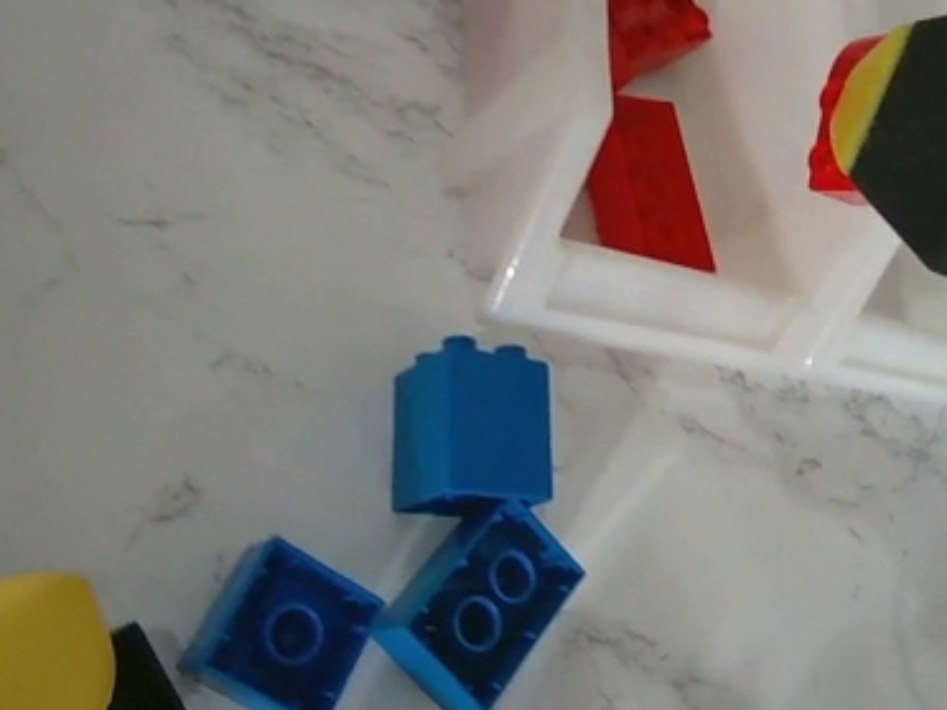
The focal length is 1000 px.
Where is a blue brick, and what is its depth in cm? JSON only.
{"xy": [281, 637], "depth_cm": 22.1}
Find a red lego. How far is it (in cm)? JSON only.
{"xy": [642, 192], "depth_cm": 32.7}
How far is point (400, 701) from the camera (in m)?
0.253
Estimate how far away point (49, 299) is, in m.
0.232
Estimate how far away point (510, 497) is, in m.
0.255
